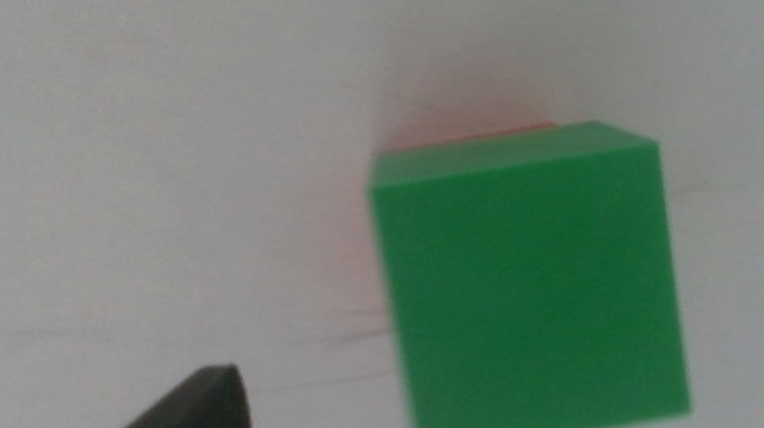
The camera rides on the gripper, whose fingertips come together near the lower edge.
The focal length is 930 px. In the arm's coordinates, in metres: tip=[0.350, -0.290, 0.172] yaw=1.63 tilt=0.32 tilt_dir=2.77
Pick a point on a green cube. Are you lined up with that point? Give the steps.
Green cube: at (532, 293)
Going straight down, the gripper lands at: (515, 346)
Offset right in the image ≈ 0.004 m
Offset up in the image ≈ 0.009 m
Image right, in the arm's axes = (cos(yaw), sin(yaw)) = (cos(1.63), sin(1.63)) = (-0.059, 0.998)
Image up, in the arm's axes = (-sin(yaw), cos(yaw)) = (-0.998, -0.059)
Move = offset right × image right + offset up × image up = 0.004 × (-0.059, 0.998) + 0.009 × (-0.998, -0.059) = (-0.009, 0.003) m
Goal = tip + move = (0.350, -0.290) + (-0.009, 0.003) = (0.341, -0.287) m
Length of the move = √((-0.009)² + 0.003²) = 0.009 m
Lined up (within 0.02 m)? 0.009 < 0.02, so yes
